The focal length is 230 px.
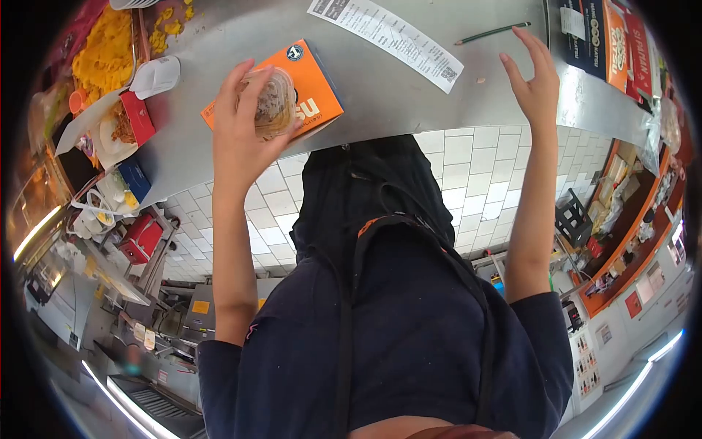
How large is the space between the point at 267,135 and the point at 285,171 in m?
1.185

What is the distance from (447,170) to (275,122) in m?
1.367

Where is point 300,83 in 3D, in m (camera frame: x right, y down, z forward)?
(-0.068, -0.159, 0.234)

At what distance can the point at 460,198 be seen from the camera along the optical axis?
1.545m

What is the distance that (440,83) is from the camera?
28.2 centimetres

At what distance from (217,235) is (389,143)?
427 millimetres

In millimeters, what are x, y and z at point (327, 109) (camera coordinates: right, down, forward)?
(-36, -129, 255)

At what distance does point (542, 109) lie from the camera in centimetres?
18.6

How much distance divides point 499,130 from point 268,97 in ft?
4.855

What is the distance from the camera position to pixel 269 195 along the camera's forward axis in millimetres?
1465

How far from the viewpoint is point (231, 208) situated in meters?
0.242

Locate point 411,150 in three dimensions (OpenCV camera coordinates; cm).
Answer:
(13.4, -15.5, 52.1)

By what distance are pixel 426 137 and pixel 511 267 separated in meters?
1.127

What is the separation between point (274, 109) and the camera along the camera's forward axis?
21.2 centimetres

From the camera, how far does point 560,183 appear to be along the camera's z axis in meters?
1.539

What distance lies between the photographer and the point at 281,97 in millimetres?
204

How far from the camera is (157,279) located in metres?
1.567
